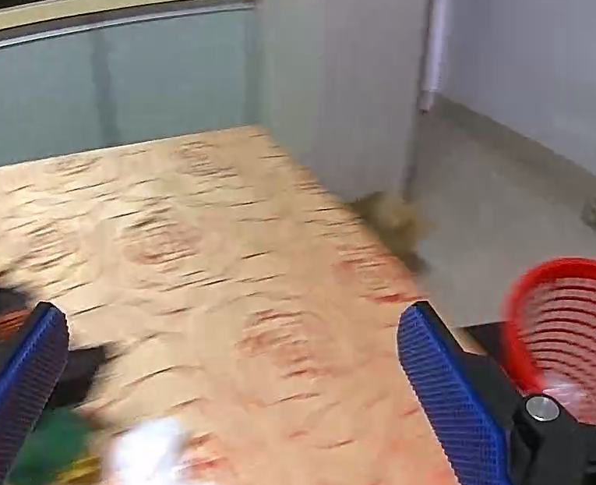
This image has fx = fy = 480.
**I need to know if the spot at (390, 180) is closer than 2 m to the camera. Yes or no?**
Yes.

**How far does the camera sit from the spot at (194, 100)? Report lengths in meters. Just the number.**
1.12

**How far back from the lens is the spot at (504, 7)? Report lengths in meters. Just the number.**
1.90

**Pick the farther one: the spot at (258, 259) or the spot at (566, 115).**
spot at (566, 115)

**Could you check which is nearer to the camera, the spot at (430, 293) or the spot at (192, 105)?**
spot at (192, 105)

